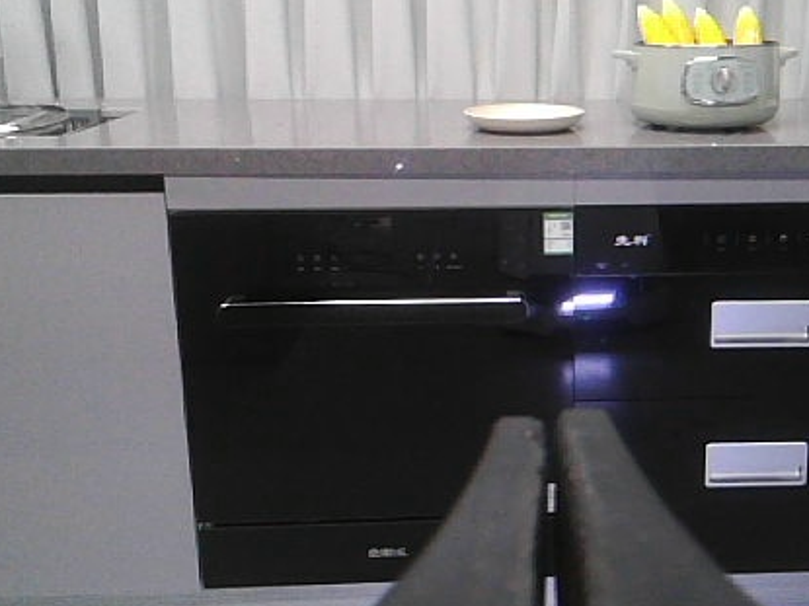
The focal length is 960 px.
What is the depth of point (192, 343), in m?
1.434
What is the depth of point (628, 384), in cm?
150.5
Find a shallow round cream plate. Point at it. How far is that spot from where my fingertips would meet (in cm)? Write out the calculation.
Where the fingertips would meet: pixel (552, 475), depth ~ 12.0 cm
Shallow round cream plate: pixel (511, 115), depth ~ 162.1 cm
Ahead = object depth - fingertip depth = 162.1 - 12.0 = 150.1 cm
Right of the fingertips ~ -6.5 cm
Down from the fingertips ~ -22.8 cm
Distance = sqrt(ahead**2 + right**2 + down**2) = sqrt(150.1**2 + (-6.5)**2 + (-22.8)**2) = 152.0 cm
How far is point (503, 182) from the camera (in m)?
1.413
